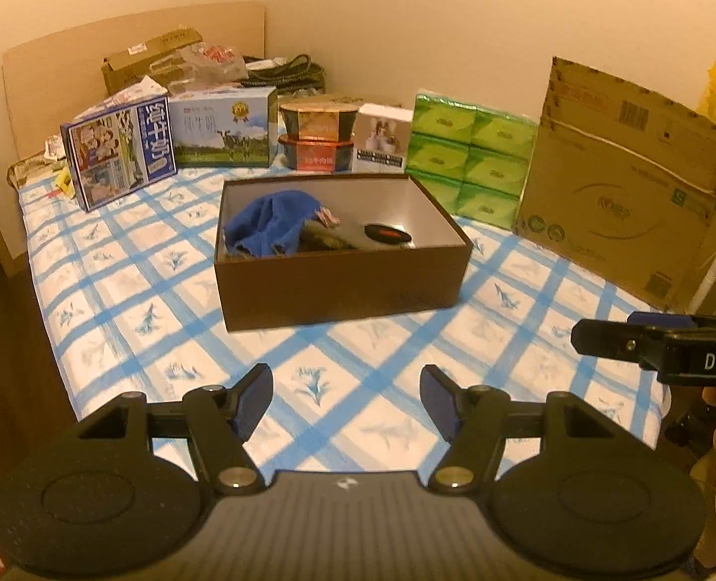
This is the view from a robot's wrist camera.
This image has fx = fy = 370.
From the look of it, the point at (508, 349) is 50.3 cm from the camera.
The estimated depth of the point at (277, 56) from the camera is 162.5 cm.
The z-distance from the camera to the point at (437, 68) is 119.3 cm.
Comparing the point at (238, 137) and the point at (295, 452), the smaller distance from the camera belongs to the point at (295, 452).
In this image, the depth of the point at (294, 224) is roughly 56.4 cm.
The distance separating the point at (508, 349) and the point at (610, 257) is roughly 35.9 cm.
